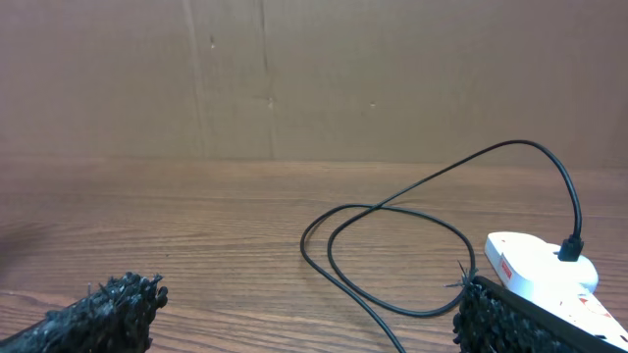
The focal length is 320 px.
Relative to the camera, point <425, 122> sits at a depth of 58.6 centimetres.
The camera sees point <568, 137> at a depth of 56.1 centimetres.
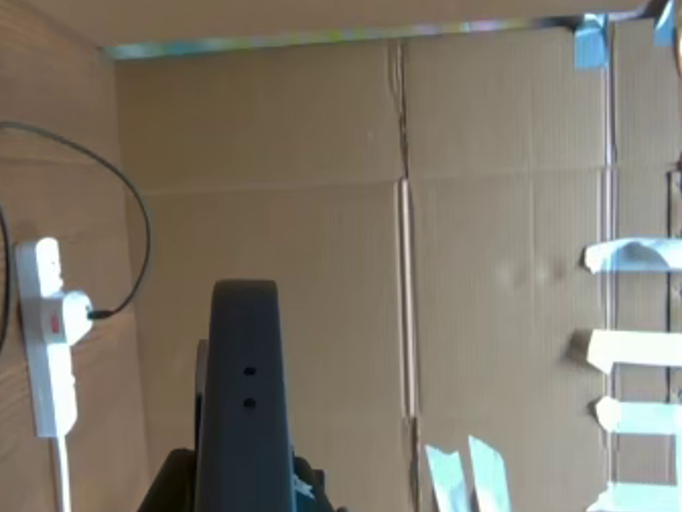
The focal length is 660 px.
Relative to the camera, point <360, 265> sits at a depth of 103.4 centimetres.
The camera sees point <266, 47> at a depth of 99.3 centimetres.
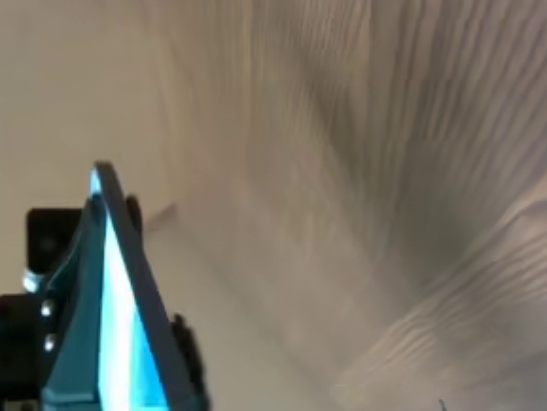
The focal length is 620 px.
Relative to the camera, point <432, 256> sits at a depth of 44.7 centimetres.
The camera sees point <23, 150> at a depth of 64.2 centimetres.
